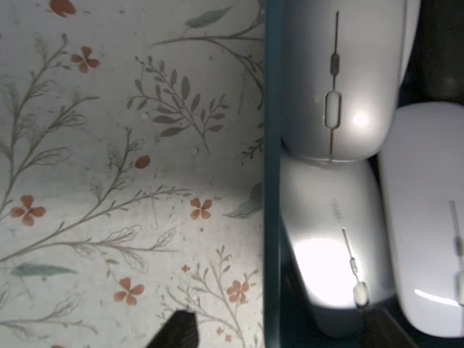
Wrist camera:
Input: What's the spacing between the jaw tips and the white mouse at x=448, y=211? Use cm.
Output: About 10.2 centimeters
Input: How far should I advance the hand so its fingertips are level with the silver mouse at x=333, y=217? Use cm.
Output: About 6.1 centimeters
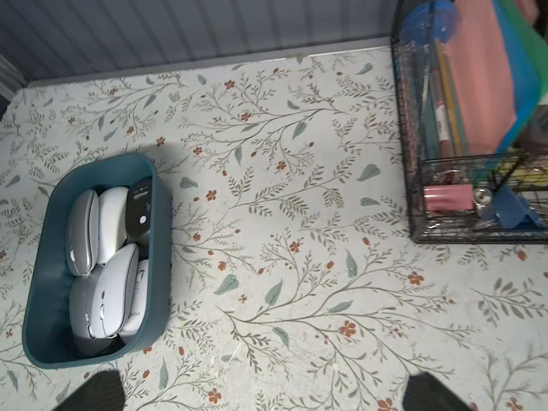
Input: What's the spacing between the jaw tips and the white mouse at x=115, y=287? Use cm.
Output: About 31.9 centimeters
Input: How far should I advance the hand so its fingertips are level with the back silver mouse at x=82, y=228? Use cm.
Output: About 28.7 centimeters
